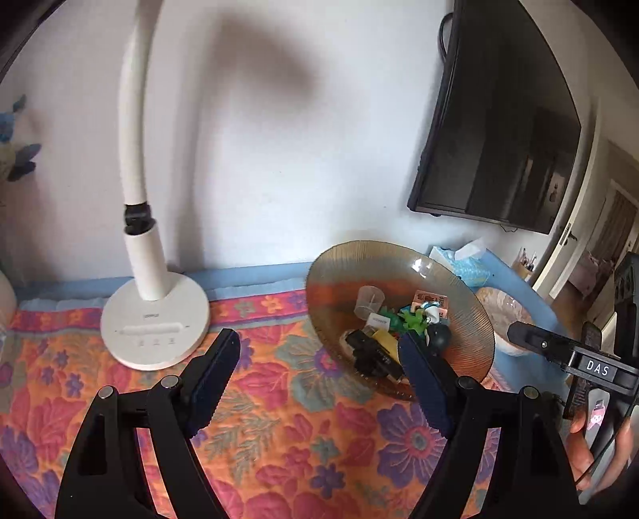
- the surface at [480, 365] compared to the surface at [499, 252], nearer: The surface at [480, 365]
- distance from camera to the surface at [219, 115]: 25 cm
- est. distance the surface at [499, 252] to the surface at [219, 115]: 99 cm
